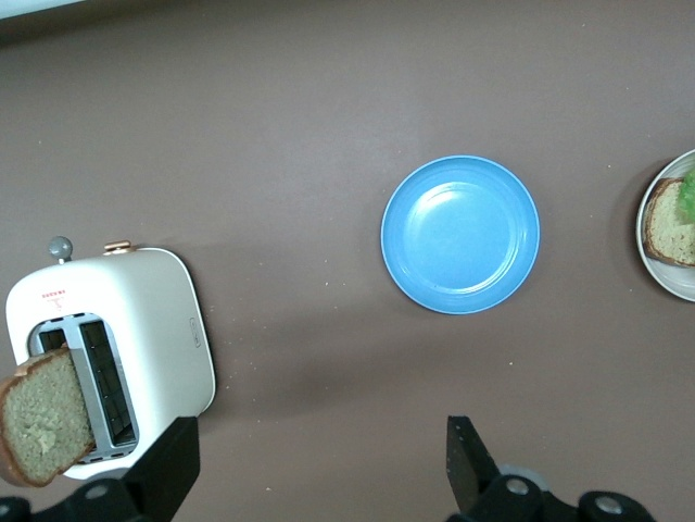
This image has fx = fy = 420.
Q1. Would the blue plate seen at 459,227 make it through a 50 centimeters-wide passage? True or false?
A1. True

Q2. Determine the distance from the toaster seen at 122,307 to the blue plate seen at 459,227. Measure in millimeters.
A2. 395 millimeters

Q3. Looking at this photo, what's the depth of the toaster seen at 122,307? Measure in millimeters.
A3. 405 millimeters

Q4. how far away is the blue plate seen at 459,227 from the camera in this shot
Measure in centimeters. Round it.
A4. 54 centimeters

